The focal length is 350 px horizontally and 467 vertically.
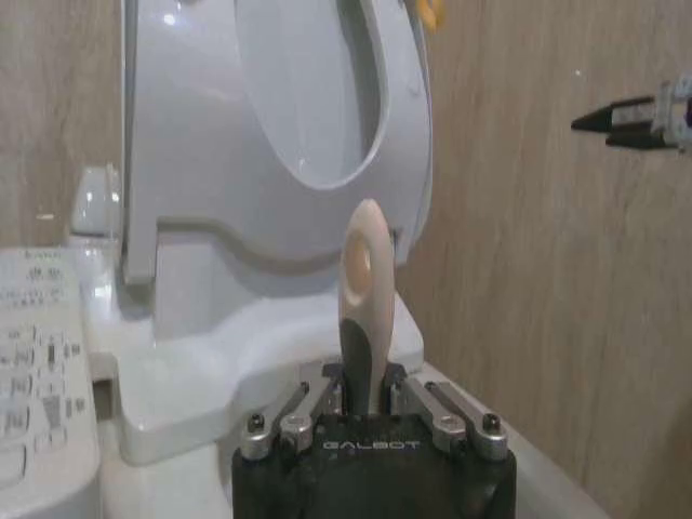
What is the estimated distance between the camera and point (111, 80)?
1.868 feet

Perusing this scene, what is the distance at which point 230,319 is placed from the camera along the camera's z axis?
0.380 metres

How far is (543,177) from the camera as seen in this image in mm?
669

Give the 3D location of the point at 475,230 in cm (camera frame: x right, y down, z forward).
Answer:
(27.4, -5.6, 77.0)

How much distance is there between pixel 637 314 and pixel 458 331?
1.061 ft

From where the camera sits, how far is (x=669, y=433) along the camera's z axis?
21.75 inches

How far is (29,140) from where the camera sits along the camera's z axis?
51.0 cm

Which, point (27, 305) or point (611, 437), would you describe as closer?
point (27, 305)

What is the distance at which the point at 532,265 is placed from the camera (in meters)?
0.684

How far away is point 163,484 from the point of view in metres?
0.276

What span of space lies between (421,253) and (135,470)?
70.1 cm

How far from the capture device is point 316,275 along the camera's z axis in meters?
0.458

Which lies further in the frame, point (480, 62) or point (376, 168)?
point (480, 62)

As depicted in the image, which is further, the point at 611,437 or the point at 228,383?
the point at 611,437

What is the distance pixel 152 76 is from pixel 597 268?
2.250 ft

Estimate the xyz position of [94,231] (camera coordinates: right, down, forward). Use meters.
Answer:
(-0.308, -0.030, 0.422)

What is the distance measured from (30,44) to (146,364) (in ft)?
1.473

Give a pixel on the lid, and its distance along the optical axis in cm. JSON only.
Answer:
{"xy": [271, 108], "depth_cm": 42.1}
